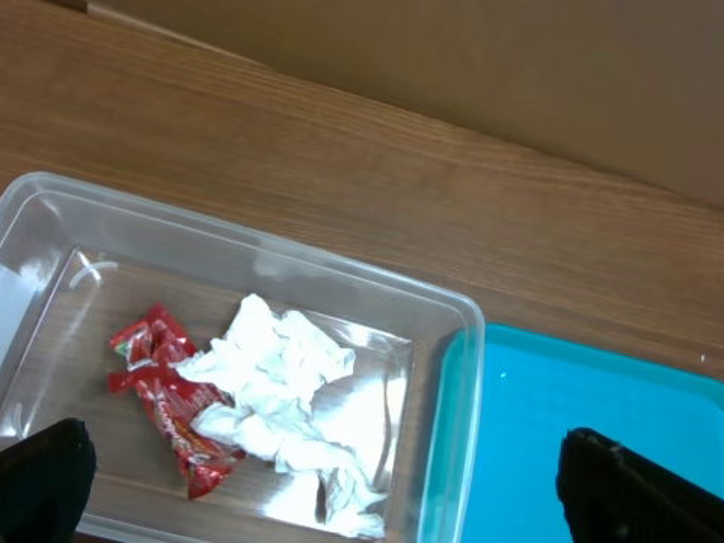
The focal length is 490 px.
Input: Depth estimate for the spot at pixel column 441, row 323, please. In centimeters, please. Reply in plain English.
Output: The camera sees the spot at pixel column 441, row 323 at a depth of 37.0 cm.
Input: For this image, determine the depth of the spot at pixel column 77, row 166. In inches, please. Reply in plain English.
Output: The spot at pixel column 77, row 166 has a depth from the camera of 15.8 in.
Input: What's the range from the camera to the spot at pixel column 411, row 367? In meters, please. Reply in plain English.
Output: From where the picture was taken, the spot at pixel column 411, row 367 is about 0.412 m away.
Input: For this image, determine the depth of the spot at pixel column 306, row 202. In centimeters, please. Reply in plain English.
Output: The depth of the spot at pixel column 306, row 202 is 44.4 cm.
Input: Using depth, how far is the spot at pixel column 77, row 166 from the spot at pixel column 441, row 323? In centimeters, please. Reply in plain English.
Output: Taking depth into account, the spot at pixel column 77, row 166 and the spot at pixel column 441, row 323 are 32.9 cm apart.
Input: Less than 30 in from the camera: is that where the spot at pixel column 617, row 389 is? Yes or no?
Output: yes
